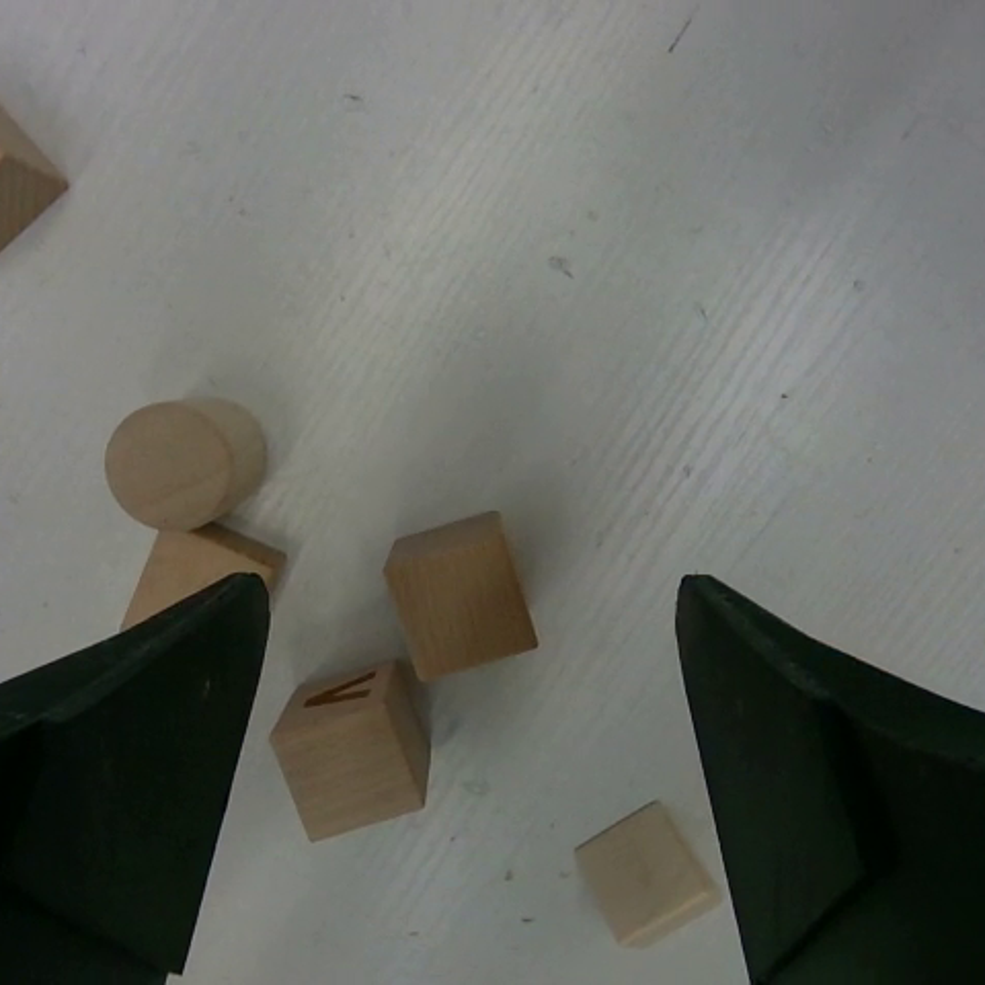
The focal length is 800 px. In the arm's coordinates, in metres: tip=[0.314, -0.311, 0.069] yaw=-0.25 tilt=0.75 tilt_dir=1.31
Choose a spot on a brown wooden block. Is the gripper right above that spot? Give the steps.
Brown wooden block: pixel (450, 575)
Going straight down, the gripper lands at: (469, 582)
Offset right in the image ~ -0.004 m
Offset up in the image ~ 0.001 m
Image right, in the arm's axes = (cos(yaw), sin(yaw)) = (cos(-0.25), sin(-0.25)) = (0.969, -0.247)
Image up, in the arm's axes = (-sin(yaw), cos(yaw)) = (0.247, 0.969)
Move = offset right * image right + offset up * image up = -0.004 * (0.969, -0.247) + 0.001 * (0.247, 0.969) = (-0.004, 0.002) m
New position = tip + move = (0.314, -0.311) + (-0.004, 0.002) = (0.310, -0.309) m
Length of the move = sqrt((-0.004)**2 + 0.002**2) = 0.004 m
Lined up (within 0.02 m)? 0.004 < 0.02, so yes
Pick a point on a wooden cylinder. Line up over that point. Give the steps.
Wooden cylinder: pixel (187, 460)
Going straight down, the gripper lands at: (469, 582)
Offset right in the image ~ -0.066 m
Offset up in the image ~ 0.029 m
Image right, in the arm's axes = (cos(yaw), sin(yaw)) = (cos(-0.25), sin(-0.25)) = (0.969, -0.247)
Image up, in the arm's axes = (-sin(yaw), cos(yaw)) = (0.247, 0.969)
Move = offset right * image right + offset up * image up = -0.066 * (0.969, -0.247) + 0.029 * (0.247, 0.969) = (-0.057, 0.044) m
New position = tip + move = (0.314, -0.311) + (-0.057, 0.044) = (0.257, -0.267) m
Length of the move = sqrt((-0.057)**2 + 0.044**2) = 0.072 m
Lined up before moving (within 0.02 m)? 0.072 >= 0.02, so no
